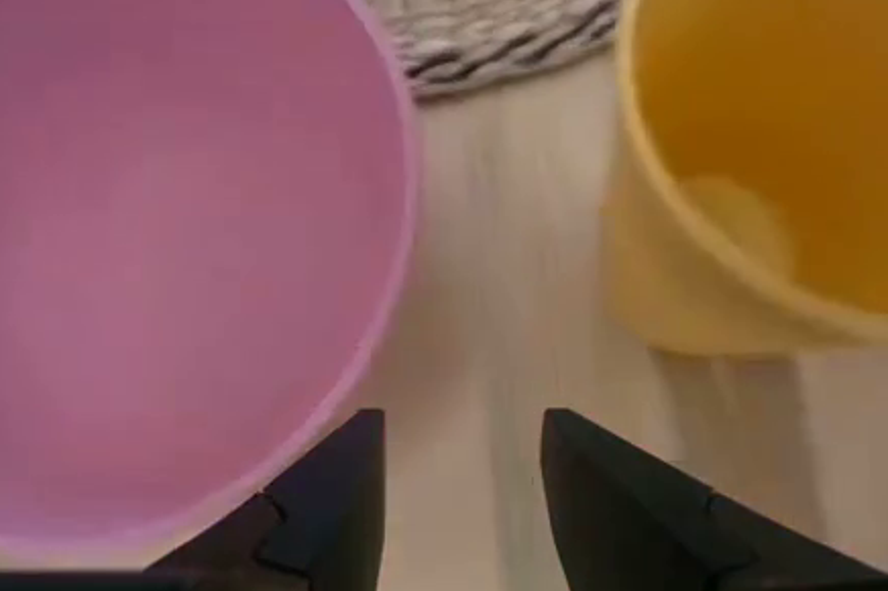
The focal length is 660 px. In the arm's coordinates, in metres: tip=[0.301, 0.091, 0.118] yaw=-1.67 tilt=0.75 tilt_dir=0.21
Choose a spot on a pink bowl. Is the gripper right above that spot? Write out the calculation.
Pink bowl: pixel (98, 247)
Where the gripper would land: (527, 497)
Offset right in the picture ≈ -0.122 m
Offset up in the picture ≈ 0.074 m
Picture right, in the arm's axes = (cos(yaw), sin(yaw)) = (cos(-1.67), sin(-1.67)) = (-0.099, -0.995)
Picture up, in the arm's axes = (-sin(yaw), cos(yaw)) = (0.995, -0.099)
Move = offset right * picture right + offset up * picture up = -0.122 * (-0.099, -0.995) + 0.074 * (0.995, -0.099) = (0.086, 0.114) m
Target = tip + move = (0.301, 0.091) + (0.086, 0.114) = (0.387, 0.205) m
Length of the move = sqrt(0.086^2 + 0.114^2) = 0.143 m
Lined up (within 0.02 m)? 0.143 >= 0.02, so no
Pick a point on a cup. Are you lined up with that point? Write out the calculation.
Cup: pixel (831, 210)
Where the gripper would land: (527, 497)
Offset right in the picture ≈ 0.087 m
Offset up in the picture ≈ 0.068 m
Picture right, in the arm's axes = (cos(yaw), sin(yaw)) = (cos(-1.67), sin(-1.67)) = (-0.099, -0.995)
Picture up, in the arm's axes = (-sin(yaw), cos(yaw)) = (0.995, -0.099)
Move = offset right * picture right + offset up * picture up = 0.087 * (-0.099, -0.995) + 0.068 * (0.995, -0.099) = (0.059, -0.093) m
Target = tip + move = (0.301, 0.091) + (0.059, -0.093) = (0.360, -0.002) m
Length of the move = sqrt(0.059^2 + (-0.093)^2) = 0.110 m
Lined up (within 0.02 m)? 0.110 >= 0.02, so no
